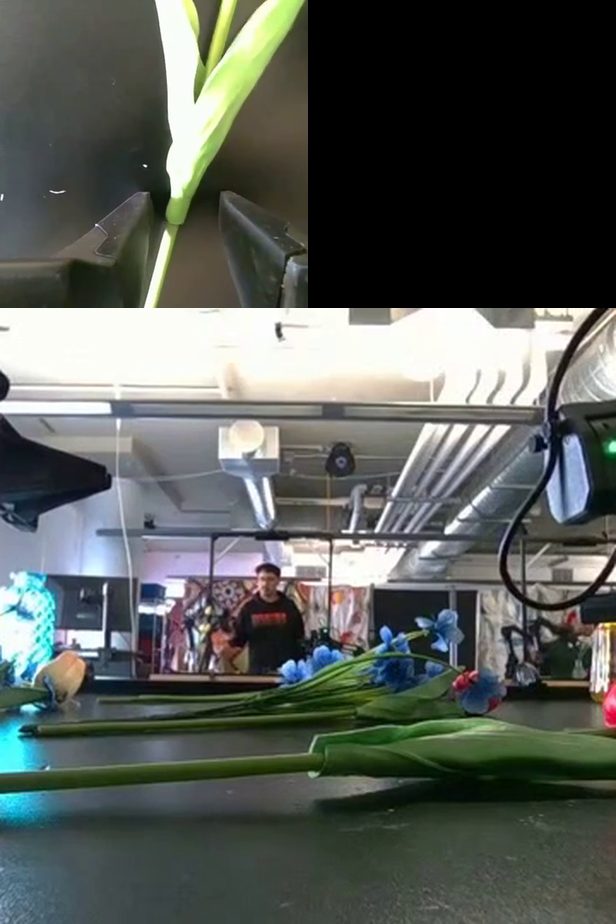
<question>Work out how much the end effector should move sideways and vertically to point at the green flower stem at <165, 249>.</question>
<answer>0.9 centimeters to the left and 1.9 centimeters down should do it.</answer>
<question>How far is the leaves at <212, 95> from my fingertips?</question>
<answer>About 4.2 centimeters straight-line.</answer>
